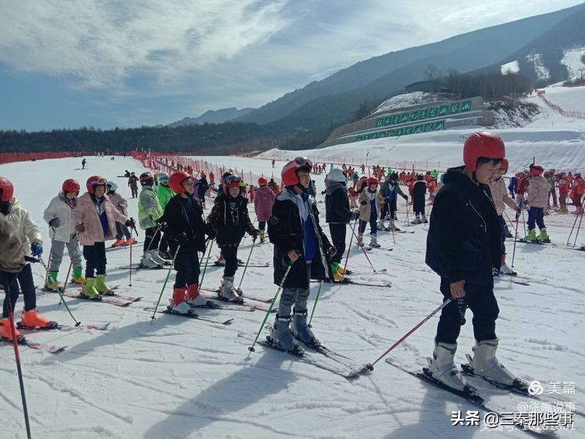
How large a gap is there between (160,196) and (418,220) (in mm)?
9679

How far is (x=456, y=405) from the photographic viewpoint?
128 inches

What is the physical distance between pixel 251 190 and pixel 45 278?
13.9 meters

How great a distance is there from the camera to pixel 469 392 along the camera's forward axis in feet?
11.0

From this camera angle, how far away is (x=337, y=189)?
743 cm

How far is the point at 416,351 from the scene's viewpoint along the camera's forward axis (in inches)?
170

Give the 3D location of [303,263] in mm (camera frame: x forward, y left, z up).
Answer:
(4203, -109, -441)

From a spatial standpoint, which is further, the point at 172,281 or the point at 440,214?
the point at 172,281

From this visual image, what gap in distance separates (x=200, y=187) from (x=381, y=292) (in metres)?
6.97

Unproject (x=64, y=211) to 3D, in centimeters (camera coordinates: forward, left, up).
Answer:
(659, 357, 13)

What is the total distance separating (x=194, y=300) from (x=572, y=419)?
4447mm

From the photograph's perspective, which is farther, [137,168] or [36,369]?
[137,168]

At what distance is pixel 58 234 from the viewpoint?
6742 mm

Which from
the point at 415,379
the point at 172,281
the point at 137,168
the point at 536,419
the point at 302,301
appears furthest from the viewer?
the point at 137,168

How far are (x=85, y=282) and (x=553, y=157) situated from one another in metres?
39.1

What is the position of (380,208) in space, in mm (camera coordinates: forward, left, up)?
(13591, -2856, 342)

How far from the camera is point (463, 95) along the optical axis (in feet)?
253

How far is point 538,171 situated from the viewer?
1020 cm

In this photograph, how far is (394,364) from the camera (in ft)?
13.0

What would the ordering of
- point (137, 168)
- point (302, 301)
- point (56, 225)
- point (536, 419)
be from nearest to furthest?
point (536, 419)
point (302, 301)
point (56, 225)
point (137, 168)

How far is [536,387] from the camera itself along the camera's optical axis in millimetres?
3475

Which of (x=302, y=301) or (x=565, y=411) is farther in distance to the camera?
(x=302, y=301)

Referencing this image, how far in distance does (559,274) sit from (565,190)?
39.0ft
